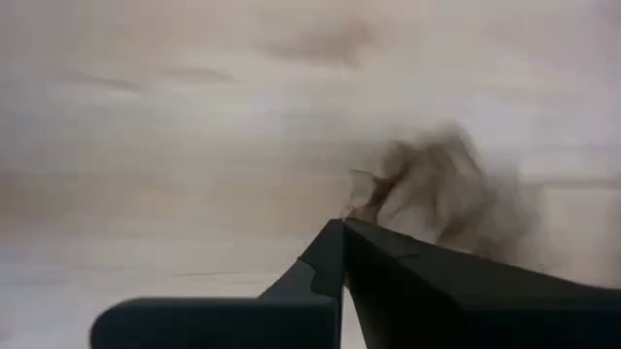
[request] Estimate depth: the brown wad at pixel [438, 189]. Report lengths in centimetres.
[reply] 14.7 centimetres
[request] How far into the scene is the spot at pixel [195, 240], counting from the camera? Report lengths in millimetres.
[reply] 153 millimetres
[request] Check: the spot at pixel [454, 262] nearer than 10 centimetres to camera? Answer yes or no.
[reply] Yes
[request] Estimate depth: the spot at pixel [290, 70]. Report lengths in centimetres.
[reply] 14.0 centimetres
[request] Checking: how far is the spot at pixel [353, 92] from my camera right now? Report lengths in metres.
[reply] 0.141 metres
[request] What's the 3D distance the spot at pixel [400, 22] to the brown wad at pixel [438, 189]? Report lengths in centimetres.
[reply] 7.7 centimetres
